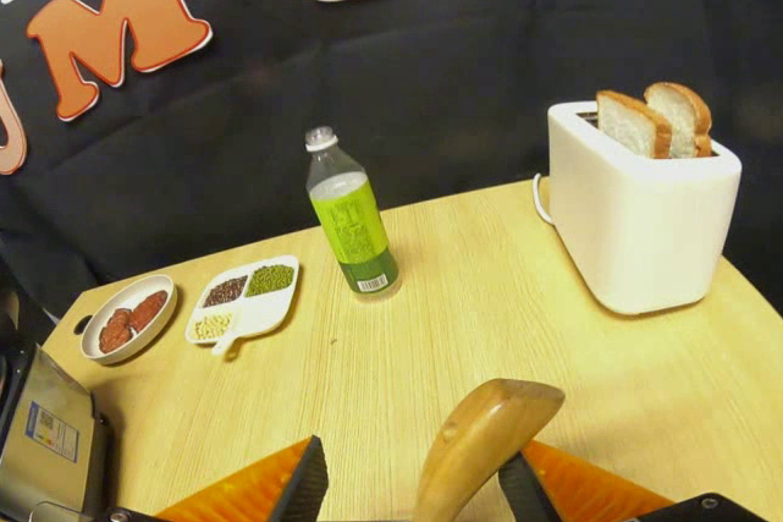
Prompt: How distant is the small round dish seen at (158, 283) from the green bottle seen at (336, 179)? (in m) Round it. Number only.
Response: 0.42

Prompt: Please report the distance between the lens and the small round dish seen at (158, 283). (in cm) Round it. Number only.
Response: 56

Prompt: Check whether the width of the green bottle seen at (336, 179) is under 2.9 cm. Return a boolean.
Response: false

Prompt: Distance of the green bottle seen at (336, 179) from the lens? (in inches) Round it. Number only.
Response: 14

